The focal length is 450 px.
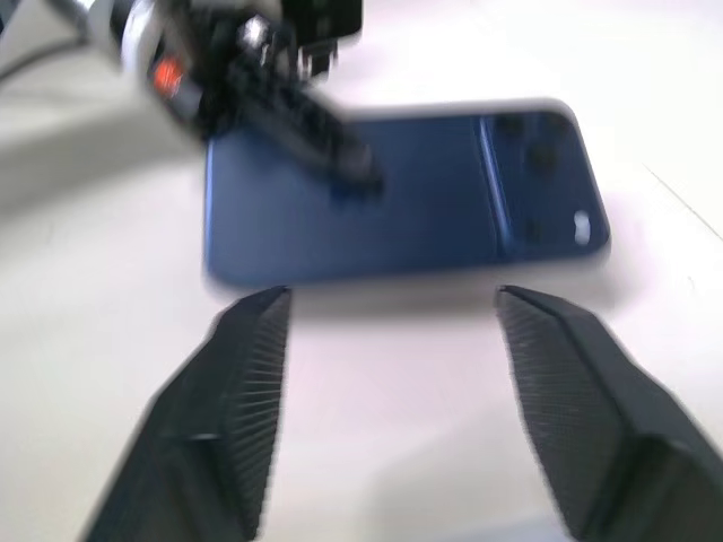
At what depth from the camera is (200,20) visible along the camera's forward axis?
0.601ft

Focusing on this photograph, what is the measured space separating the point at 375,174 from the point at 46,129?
0.216 metres

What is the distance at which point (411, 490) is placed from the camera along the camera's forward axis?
5.60 inches

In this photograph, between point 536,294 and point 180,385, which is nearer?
point 180,385

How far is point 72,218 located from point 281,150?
121 millimetres

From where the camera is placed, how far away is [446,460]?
14.7 cm

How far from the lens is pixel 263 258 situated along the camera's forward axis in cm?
16.7

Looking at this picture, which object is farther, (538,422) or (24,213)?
(24,213)

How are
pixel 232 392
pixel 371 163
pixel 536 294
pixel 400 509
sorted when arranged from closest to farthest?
pixel 232 392 → pixel 536 294 → pixel 400 509 → pixel 371 163

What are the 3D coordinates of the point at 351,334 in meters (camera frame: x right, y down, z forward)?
(-0.001, 0.025, 0.175)

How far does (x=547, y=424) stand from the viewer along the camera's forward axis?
0.076 m

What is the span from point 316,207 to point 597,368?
5.04 inches

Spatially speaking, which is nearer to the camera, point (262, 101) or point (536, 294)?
point (536, 294)

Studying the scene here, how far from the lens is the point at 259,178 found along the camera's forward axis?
17.8 centimetres

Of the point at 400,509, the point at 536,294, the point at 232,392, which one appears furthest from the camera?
the point at 400,509

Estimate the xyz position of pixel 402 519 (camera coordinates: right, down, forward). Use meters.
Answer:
(0.015, 0.078, 0.138)

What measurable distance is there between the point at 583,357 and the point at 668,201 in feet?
0.792

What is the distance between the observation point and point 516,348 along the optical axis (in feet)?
0.300

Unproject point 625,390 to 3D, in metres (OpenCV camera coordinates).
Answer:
(0.038, 0.017, 0.062)

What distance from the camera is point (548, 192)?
0.185m

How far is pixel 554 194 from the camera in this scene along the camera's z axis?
185 millimetres

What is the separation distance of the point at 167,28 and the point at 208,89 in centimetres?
3.1

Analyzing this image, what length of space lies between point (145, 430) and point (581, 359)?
0.209ft
